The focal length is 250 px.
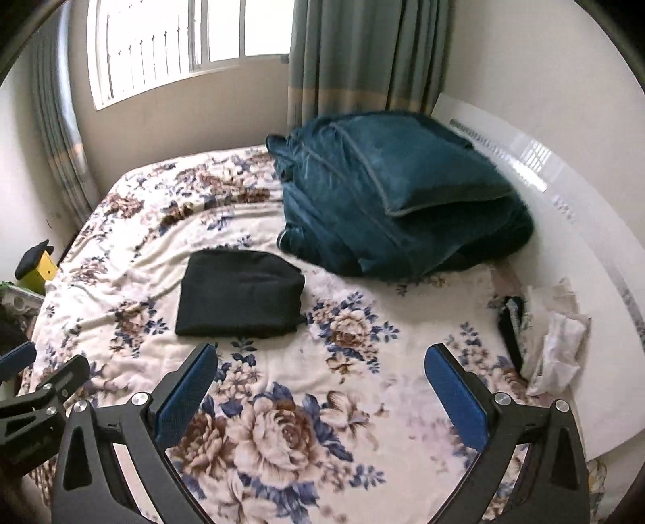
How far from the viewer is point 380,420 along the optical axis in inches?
15.73

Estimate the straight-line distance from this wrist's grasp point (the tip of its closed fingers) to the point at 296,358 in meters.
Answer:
0.370

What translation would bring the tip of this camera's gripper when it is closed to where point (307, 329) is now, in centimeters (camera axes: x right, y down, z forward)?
(-3.1, 7.9, 38.7)

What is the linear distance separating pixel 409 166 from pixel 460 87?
1018mm

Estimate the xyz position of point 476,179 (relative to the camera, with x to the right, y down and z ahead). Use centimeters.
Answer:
(37.8, -23.2, 48.7)

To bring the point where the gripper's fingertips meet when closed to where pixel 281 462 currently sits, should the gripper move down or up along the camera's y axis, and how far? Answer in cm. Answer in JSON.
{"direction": "down", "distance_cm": 28.8}

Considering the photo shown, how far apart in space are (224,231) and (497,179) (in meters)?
0.776

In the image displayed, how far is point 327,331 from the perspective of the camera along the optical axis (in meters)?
0.516

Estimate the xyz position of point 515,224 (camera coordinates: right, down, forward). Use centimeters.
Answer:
(60.4, -15.4, 58.7)

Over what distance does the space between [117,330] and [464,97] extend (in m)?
1.739

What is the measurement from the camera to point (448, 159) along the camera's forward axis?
0.533m

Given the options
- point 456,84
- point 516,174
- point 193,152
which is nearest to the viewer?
point 516,174

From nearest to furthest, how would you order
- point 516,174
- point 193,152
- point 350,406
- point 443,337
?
point 350,406 < point 443,337 < point 516,174 < point 193,152

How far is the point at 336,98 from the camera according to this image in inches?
43.66

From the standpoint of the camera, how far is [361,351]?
49.3 centimetres

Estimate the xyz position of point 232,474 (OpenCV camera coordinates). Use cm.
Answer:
(-15.3, 34.4, 30.2)

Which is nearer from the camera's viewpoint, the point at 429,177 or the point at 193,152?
the point at 429,177

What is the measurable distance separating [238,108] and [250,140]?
222mm

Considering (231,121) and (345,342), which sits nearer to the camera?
(345,342)

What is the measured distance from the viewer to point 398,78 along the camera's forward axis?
0.993 m

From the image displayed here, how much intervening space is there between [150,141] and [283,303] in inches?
58.11

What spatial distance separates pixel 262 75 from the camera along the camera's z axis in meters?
1.013

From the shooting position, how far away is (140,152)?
45.20 inches

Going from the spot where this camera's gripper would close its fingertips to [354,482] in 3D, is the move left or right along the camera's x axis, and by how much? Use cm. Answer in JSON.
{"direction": "right", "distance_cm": 5.6}

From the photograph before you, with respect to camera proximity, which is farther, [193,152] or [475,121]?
[193,152]

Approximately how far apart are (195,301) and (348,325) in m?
0.343

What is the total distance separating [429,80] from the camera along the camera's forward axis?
1.020 meters
